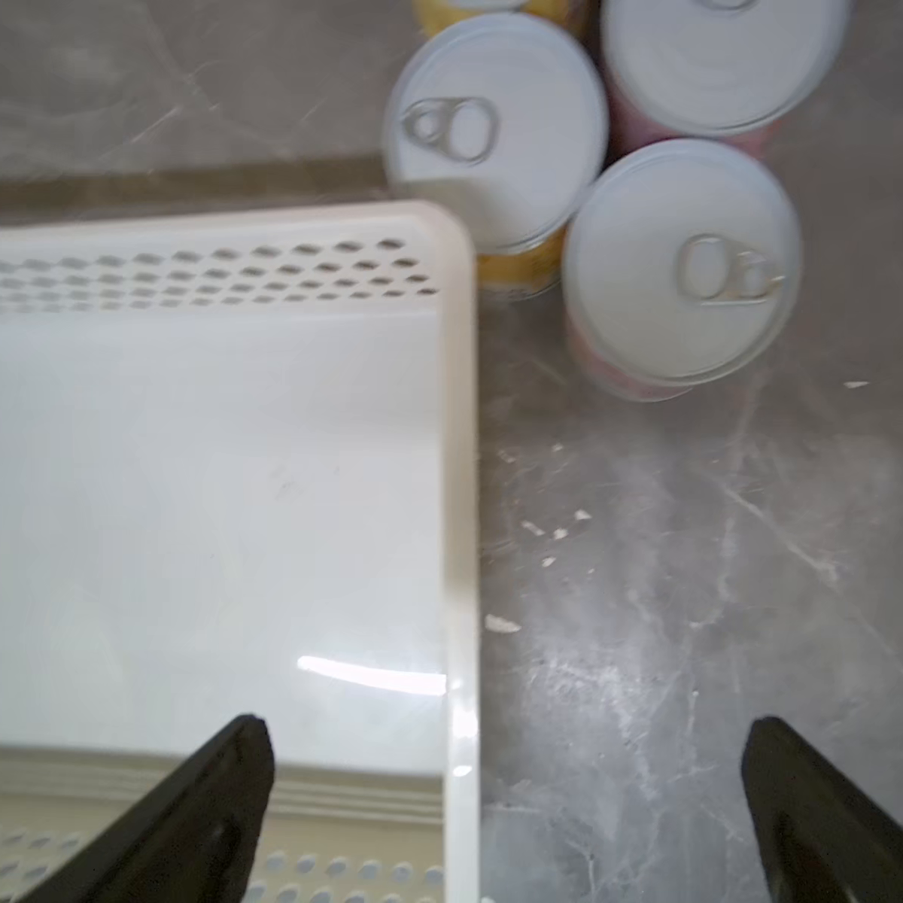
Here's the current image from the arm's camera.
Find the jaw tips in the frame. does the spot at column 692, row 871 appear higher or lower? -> lower
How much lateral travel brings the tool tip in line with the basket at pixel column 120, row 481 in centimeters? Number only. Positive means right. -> -19.4
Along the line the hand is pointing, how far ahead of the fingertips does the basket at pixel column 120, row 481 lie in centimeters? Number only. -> 16.1
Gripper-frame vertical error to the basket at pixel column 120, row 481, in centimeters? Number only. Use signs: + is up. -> -3.9
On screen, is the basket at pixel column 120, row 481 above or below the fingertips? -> above
